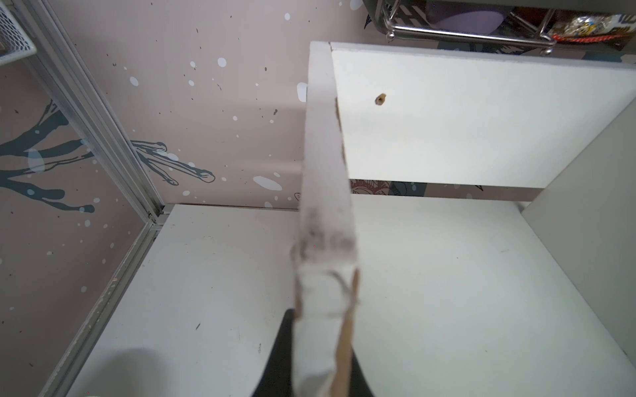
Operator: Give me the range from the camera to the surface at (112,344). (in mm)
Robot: About 326mm
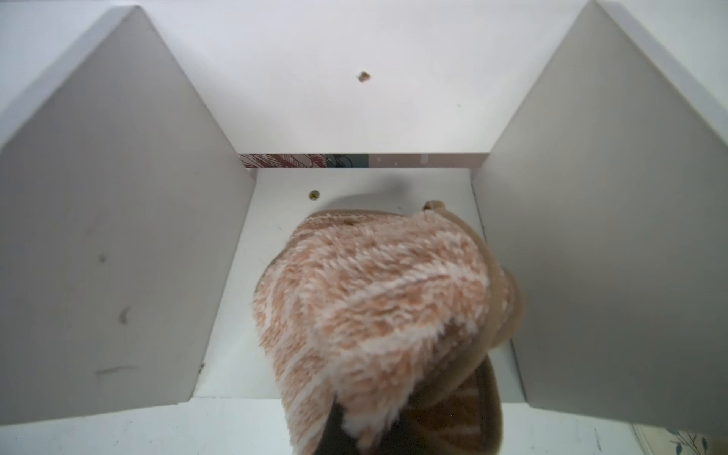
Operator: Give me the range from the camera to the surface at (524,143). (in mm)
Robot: About 136mm
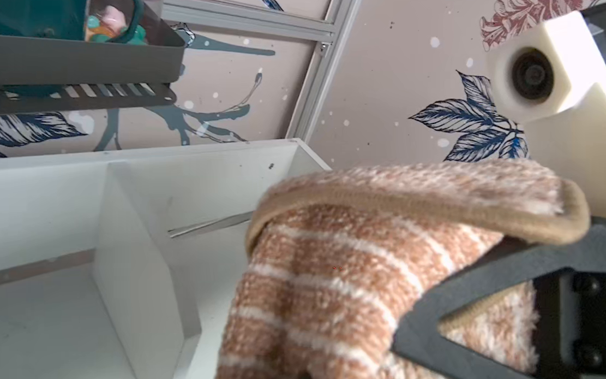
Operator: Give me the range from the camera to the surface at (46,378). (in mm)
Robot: About 266mm
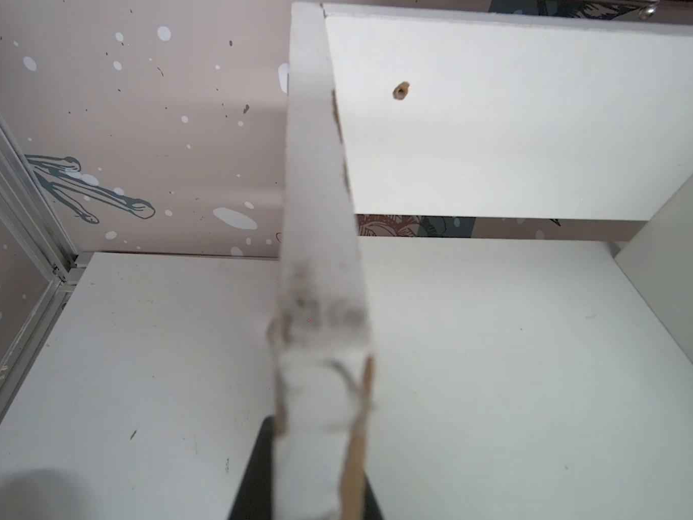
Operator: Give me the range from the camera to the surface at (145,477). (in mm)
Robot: About 320mm
